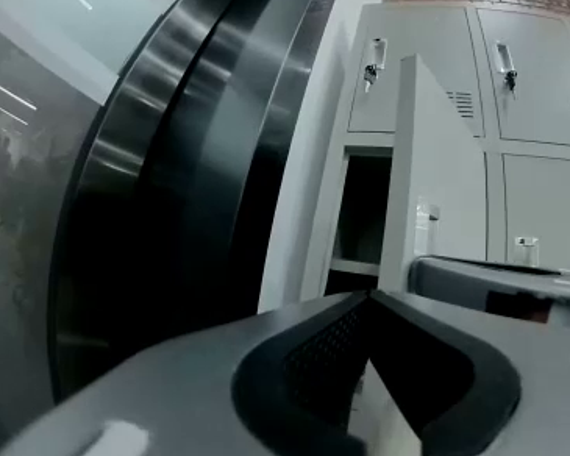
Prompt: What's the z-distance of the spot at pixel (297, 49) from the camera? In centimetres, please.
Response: About 30.1 centimetres.

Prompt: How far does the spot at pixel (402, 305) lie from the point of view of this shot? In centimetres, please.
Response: I'd estimate 9.0 centimetres.

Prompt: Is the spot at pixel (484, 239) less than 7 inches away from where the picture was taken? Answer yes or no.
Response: No.

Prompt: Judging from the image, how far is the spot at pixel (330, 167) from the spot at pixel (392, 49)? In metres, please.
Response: Estimated: 0.328 metres.

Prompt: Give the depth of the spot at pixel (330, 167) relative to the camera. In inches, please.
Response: Around 16.3 inches.

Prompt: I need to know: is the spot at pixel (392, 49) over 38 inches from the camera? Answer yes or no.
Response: No.

